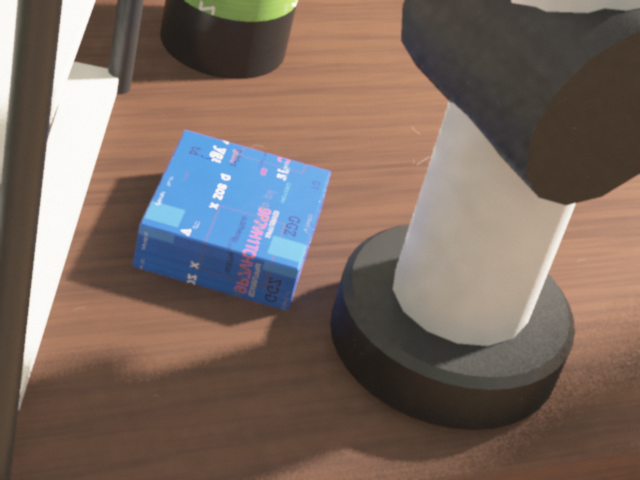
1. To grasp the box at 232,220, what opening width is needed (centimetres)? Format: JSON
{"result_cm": 8.0}
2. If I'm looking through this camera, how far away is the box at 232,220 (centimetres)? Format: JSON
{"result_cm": 73.6}
